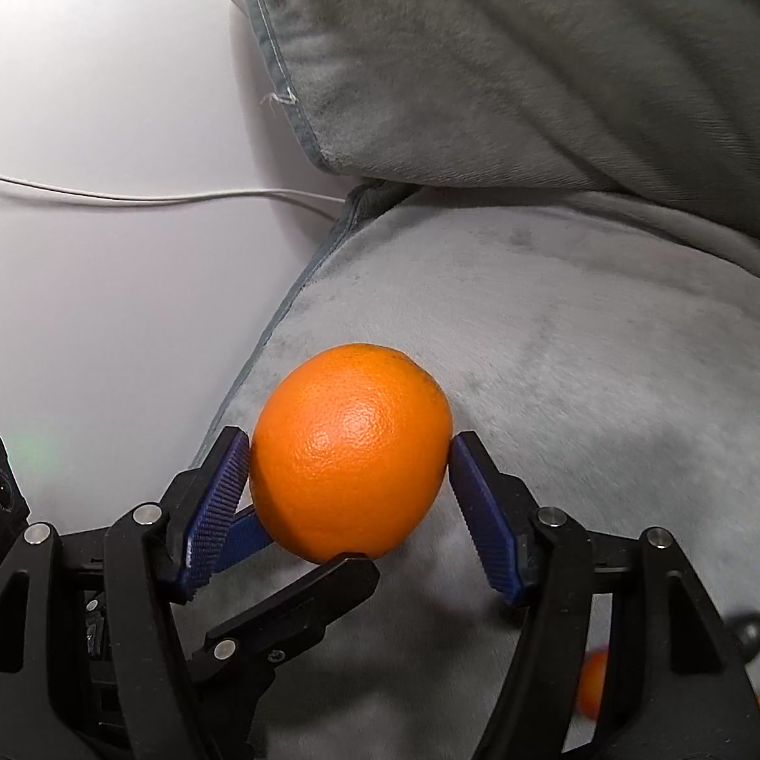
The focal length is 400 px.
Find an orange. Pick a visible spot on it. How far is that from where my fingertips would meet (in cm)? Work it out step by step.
Where the fingertips would meet: pixel (348, 445), depth ≈ 12.9 cm
Orange: pixel (350, 436), depth ≈ 10.2 cm
Forward = object depth - fingertip depth = 10.2 - 12.9 = -2.7 cm
Right of the fingertips ≈ 0.0 cm
Down from the fingertips ≈ -1.0 cm
Straight-line distance = √(forward² + right² + down²) = √((-2.7)² + 0.0² + (-1.0)²) = 2.9 cm
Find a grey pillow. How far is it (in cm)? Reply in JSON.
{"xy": [623, 369], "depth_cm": 14.5}
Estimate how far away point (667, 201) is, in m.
0.14
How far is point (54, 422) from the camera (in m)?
0.20
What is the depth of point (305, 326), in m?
0.27
